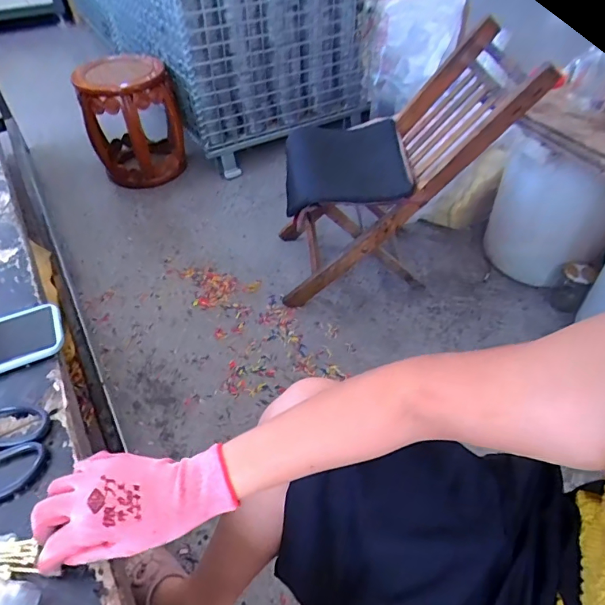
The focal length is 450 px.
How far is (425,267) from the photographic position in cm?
141.2

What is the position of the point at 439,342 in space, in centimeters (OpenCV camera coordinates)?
(37.1, 10.8, 122.3)

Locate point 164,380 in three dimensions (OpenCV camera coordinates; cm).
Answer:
(-34.8, 19.6, 114.0)

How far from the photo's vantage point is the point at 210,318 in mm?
1250

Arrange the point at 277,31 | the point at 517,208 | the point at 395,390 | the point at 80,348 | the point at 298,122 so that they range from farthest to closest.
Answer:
the point at 298,122, the point at 277,31, the point at 517,208, the point at 80,348, the point at 395,390

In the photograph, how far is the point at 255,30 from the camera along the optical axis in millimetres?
1460

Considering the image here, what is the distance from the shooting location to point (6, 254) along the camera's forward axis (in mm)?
644

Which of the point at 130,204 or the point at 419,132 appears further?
the point at 130,204

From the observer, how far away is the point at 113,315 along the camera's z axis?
1269 millimetres

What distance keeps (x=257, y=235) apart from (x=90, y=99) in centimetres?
68.7

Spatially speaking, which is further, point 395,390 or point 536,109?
point 536,109

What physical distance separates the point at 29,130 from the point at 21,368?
1.67 m

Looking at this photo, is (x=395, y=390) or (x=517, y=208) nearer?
(x=395, y=390)

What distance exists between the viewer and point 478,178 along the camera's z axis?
4.377 ft

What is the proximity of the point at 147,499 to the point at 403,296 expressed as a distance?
105.2 cm

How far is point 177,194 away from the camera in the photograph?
1.62 meters

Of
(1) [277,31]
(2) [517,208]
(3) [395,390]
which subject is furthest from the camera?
(1) [277,31]

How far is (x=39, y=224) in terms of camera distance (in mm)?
1329

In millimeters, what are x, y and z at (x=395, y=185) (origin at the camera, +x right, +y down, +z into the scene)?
(210, -265, 1016)

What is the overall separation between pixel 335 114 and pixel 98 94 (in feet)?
2.82

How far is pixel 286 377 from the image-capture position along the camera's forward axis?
1135 mm

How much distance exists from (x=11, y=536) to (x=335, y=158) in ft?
3.17

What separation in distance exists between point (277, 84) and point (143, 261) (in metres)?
0.78
